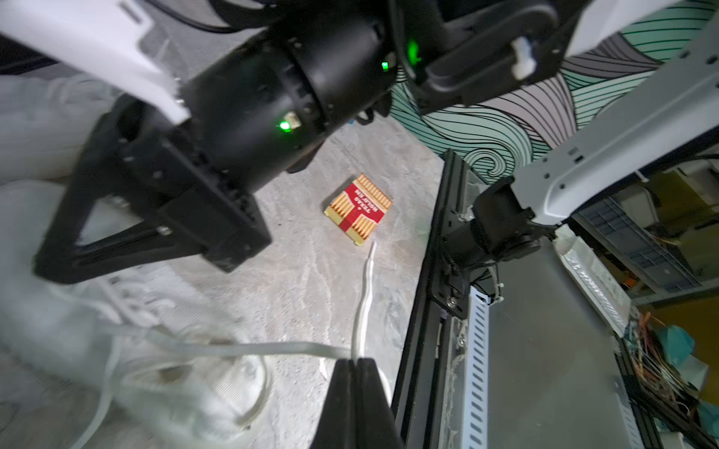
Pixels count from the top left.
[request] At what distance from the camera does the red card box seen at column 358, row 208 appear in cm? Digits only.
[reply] 35.7
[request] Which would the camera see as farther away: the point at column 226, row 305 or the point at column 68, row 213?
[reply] point at column 226, row 305
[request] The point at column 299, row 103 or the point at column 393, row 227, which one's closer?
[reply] point at column 299, row 103
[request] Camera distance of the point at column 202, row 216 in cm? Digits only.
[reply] 10.6
